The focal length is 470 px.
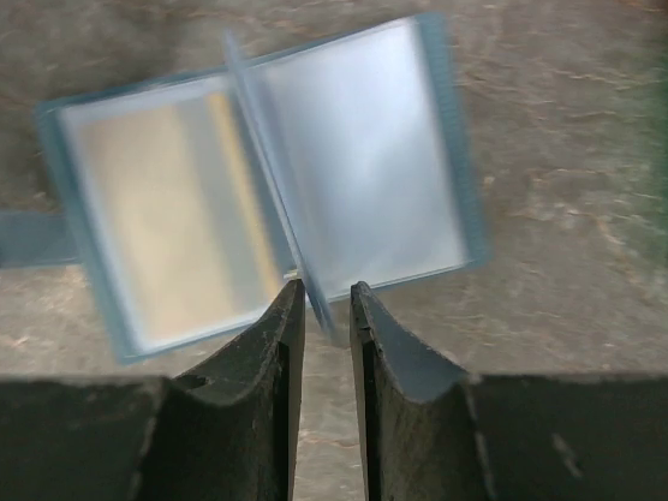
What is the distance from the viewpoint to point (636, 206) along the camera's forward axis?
0.21m

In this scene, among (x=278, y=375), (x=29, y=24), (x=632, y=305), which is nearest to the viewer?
(x=278, y=375)

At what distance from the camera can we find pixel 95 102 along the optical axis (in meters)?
0.18

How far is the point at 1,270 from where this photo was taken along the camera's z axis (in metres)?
0.19

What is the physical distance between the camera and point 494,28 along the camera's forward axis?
0.19 m

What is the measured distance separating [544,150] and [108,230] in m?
0.19

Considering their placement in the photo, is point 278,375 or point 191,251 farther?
point 191,251

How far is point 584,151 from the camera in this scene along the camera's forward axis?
8.09 inches

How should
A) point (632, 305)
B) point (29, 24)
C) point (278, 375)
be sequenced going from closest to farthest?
point (278, 375)
point (29, 24)
point (632, 305)

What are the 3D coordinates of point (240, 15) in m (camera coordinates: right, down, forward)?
(-0.037, -0.093, 0.182)

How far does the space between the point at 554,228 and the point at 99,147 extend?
0.644 feet

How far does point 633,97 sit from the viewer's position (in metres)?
0.20

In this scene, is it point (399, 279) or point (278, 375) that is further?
point (399, 279)

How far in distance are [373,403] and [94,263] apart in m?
0.15

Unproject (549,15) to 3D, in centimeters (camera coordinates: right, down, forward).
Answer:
(9.1, -9.9, 19.4)

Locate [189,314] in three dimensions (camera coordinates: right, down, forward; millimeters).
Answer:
(-60, 26, 196)

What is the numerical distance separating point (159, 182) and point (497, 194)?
0.468ft

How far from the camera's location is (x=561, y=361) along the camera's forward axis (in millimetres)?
222

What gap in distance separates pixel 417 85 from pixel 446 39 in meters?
0.02

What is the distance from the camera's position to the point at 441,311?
0.694 feet

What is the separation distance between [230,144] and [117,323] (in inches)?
3.50

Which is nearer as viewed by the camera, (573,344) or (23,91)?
(23,91)

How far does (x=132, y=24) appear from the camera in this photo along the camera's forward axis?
0.587ft
